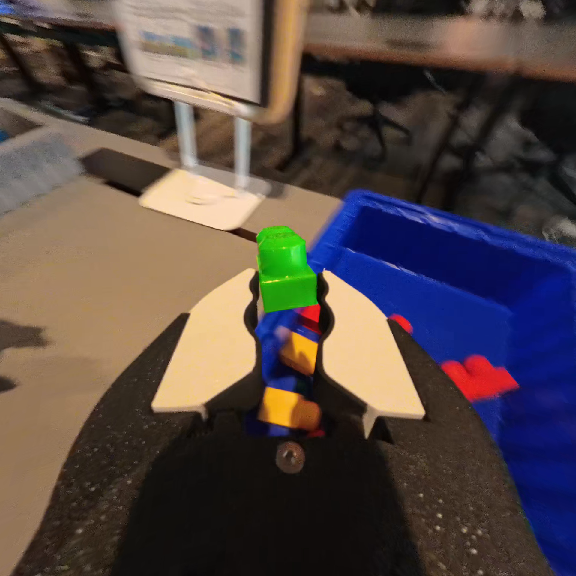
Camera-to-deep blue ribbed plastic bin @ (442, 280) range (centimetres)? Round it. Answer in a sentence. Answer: The scene depth at the deep blue ribbed plastic bin @ (442, 280) is 35cm.
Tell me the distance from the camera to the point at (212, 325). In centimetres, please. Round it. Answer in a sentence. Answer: The camera is separated from the point at (212, 325) by 9cm.
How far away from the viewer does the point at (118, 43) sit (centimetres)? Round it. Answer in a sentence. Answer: The distance from the camera to the point at (118, 43) comes out to 182cm.
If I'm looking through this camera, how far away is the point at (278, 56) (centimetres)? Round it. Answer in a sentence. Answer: Along the camera's viewing axis, the point at (278, 56) is 30cm out.
